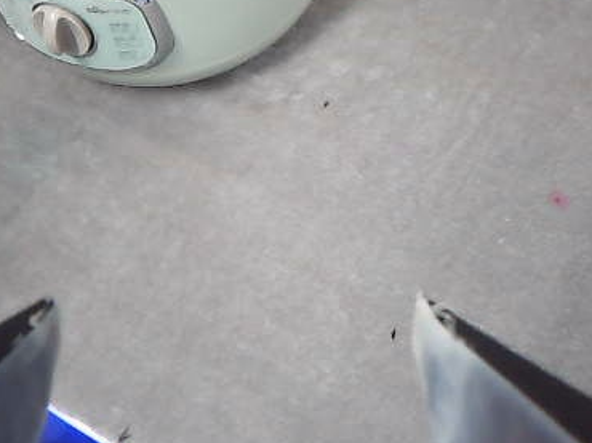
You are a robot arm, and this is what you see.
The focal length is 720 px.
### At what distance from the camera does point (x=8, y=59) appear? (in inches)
20.4in.

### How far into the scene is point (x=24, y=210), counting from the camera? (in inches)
18.3in.

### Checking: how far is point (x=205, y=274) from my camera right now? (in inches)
17.3in.

